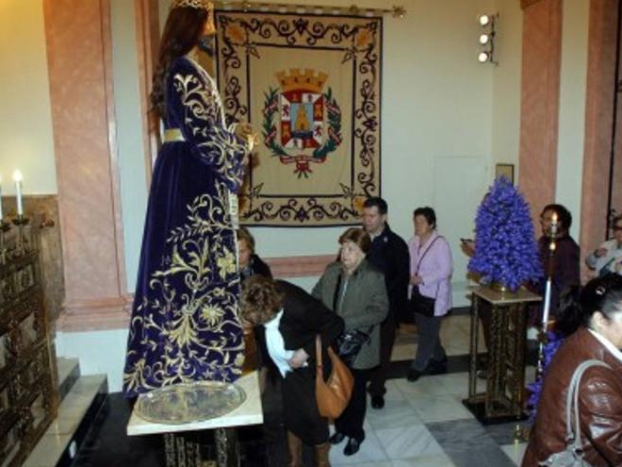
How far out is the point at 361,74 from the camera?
6.43 m

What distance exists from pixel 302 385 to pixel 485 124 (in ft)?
16.8

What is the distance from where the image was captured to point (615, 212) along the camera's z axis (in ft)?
16.8

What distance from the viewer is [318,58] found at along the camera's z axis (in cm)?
629

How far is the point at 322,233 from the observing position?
21.8ft

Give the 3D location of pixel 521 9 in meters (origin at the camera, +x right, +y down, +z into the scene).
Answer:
(2.35, -2.49, 5.98)

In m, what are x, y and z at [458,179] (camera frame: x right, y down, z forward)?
(1.92, -0.70, 6.96)

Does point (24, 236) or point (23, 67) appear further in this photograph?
point (23, 67)

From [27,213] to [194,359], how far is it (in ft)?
8.59

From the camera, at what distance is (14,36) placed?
410 cm

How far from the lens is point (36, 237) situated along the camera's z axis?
3.47 metres

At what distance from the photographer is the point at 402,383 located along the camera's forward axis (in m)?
4.77

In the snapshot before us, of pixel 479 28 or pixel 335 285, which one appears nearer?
pixel 335 285

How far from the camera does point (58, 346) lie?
4.29 metres

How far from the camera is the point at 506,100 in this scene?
255 inches

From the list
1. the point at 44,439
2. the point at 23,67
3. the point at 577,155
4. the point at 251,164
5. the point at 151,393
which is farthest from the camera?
the point at 251,164

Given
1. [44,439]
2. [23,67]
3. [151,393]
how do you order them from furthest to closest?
[23,67] → [44,439] → [151,393]

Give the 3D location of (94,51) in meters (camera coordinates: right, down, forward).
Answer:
(-1.67, -1.40, 4.11)

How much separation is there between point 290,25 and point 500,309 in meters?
4.02

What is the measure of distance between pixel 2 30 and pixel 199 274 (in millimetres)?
3047

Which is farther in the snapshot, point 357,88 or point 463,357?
point 357,88

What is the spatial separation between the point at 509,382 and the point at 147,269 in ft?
10.2

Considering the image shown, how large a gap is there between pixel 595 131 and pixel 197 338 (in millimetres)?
4324
